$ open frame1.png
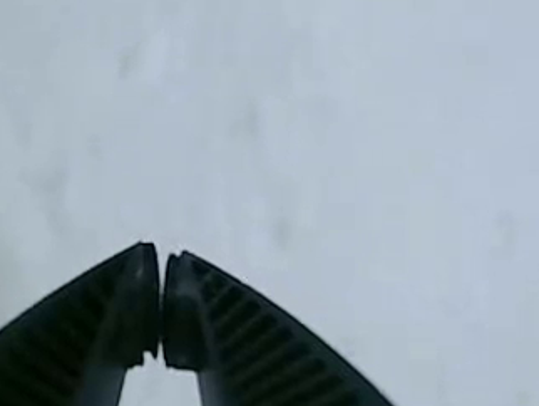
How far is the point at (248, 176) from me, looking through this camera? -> 9.1 inches.
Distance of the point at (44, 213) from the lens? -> 8.5 inches.
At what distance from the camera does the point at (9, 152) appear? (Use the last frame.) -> 8.7 inches.
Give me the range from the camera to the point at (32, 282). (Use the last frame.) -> 8.2 inches.
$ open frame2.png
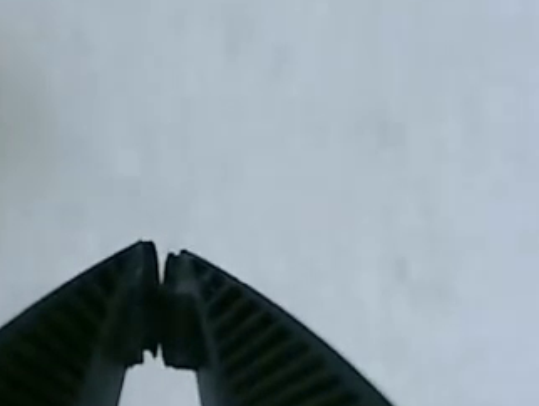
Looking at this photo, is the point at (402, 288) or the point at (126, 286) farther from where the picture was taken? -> The point at (402, 288).
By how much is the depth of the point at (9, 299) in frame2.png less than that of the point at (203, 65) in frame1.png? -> 2.3 inches.
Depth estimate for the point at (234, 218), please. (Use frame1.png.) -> 8.9 inches.
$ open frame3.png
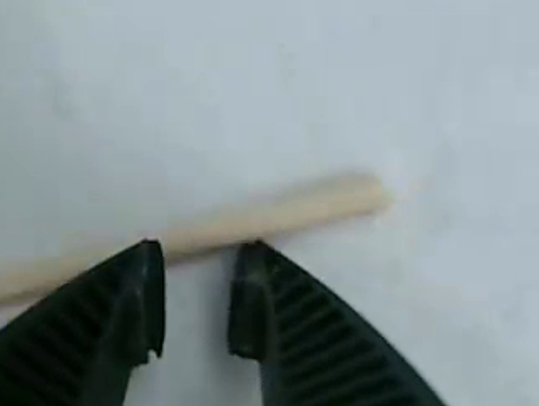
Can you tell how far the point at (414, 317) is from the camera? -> 5.6 inches.
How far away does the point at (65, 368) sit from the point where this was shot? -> 4.0 inches.
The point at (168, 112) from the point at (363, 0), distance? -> 1.7 inches.
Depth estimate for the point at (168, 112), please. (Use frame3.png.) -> 5.7 inches.
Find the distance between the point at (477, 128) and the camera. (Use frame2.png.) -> 7.3 inches.
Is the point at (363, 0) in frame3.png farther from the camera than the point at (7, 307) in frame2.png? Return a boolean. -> False
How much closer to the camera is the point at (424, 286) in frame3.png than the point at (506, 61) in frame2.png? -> 1.7 inches.
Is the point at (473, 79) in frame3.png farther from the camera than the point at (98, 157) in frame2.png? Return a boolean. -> False
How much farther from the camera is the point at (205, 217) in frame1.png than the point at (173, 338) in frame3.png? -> 2.9 inches.
